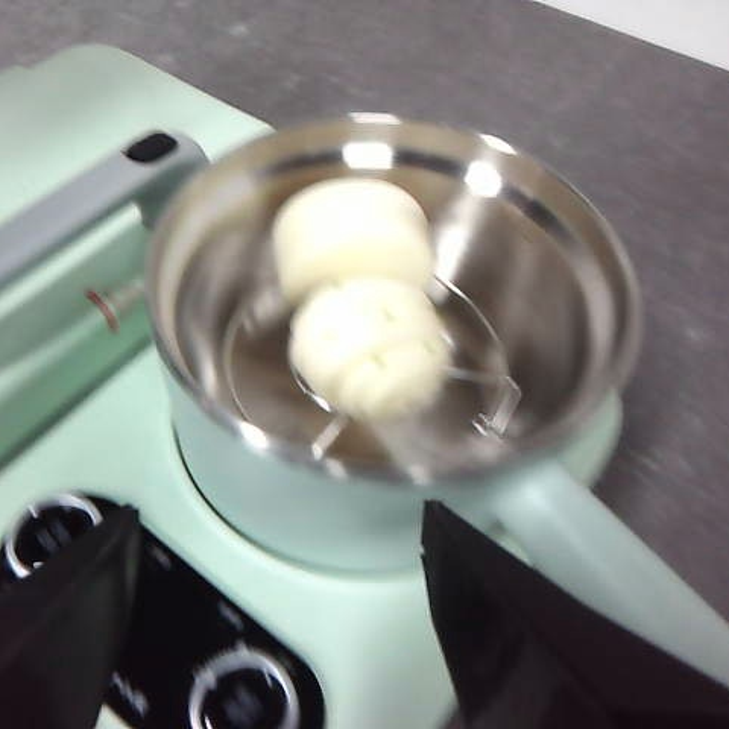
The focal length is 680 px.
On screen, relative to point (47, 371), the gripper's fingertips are lower.
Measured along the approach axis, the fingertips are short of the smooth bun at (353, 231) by 146 mm.
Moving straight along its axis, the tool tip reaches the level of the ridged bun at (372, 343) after 105 mm.
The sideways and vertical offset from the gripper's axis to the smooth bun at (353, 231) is 27 mm to the right and 26 mm up.
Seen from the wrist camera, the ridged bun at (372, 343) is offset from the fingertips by 30 mm to the right.
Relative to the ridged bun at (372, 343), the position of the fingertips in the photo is lower.
